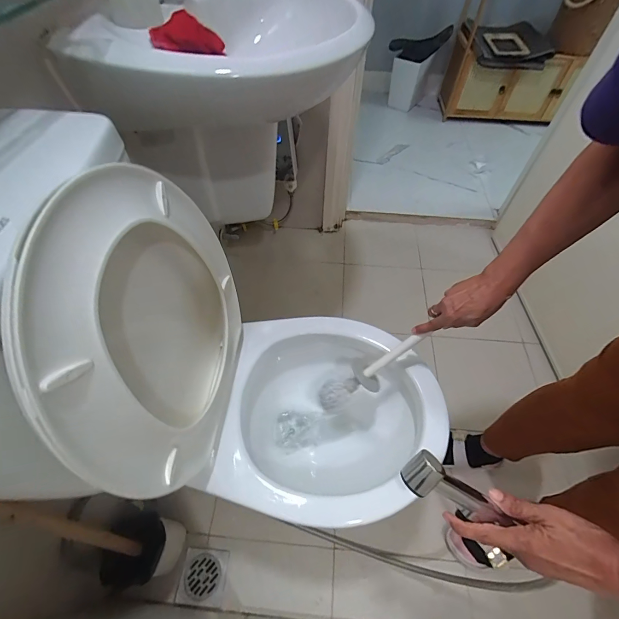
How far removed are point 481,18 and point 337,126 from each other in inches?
42.14

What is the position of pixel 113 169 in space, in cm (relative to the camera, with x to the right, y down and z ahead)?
(-18.7, -13.4, 31.4)

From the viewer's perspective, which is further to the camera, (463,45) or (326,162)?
(463,45)

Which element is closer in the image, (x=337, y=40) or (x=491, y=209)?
(x=337, y=40)

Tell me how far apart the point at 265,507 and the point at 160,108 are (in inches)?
24.28

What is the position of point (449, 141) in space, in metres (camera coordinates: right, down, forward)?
(0.741, -0.891, 1.736)

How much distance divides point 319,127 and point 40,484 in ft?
3.425

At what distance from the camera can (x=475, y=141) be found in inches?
67.88

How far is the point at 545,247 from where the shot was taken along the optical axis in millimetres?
411

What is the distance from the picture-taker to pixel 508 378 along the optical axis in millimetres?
923

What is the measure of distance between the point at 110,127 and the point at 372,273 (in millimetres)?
1050

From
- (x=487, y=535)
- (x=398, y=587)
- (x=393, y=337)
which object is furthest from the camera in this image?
(x=398, y=587)

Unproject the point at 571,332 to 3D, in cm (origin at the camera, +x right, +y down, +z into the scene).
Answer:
(66.7, 5.7, 84.5)

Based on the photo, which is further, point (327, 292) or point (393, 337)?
point (327, 292)

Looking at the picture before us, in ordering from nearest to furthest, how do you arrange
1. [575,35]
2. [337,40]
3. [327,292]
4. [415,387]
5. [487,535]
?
[487,535] < [337,40] < [415,387] < [327,292] < [575,35]

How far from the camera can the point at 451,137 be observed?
1.760 m

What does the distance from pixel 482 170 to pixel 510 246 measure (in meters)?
1.377

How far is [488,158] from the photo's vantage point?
1.610 meters

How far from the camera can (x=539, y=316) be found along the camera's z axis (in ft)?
2.860

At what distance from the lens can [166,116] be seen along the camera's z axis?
50.7 centimetres

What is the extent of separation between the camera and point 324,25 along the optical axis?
2.408 feet

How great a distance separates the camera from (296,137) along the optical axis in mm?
1018

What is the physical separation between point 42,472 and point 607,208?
25.75 inches
